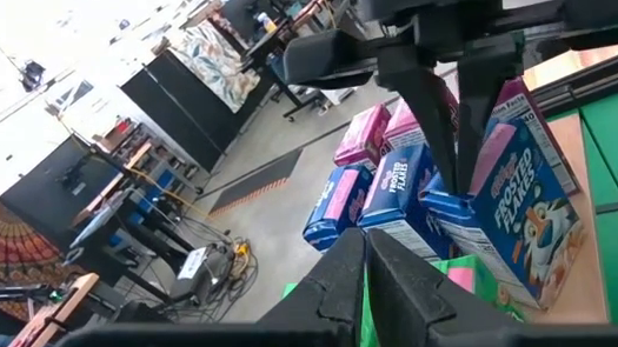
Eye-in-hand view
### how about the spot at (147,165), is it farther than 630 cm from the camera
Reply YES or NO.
NO

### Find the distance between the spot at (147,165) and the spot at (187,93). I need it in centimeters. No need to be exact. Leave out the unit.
116

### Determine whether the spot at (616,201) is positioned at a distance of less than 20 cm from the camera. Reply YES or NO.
NO

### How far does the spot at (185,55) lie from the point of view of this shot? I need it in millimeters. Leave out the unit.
5442

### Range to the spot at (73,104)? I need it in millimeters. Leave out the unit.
4656

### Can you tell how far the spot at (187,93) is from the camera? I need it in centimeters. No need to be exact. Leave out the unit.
541

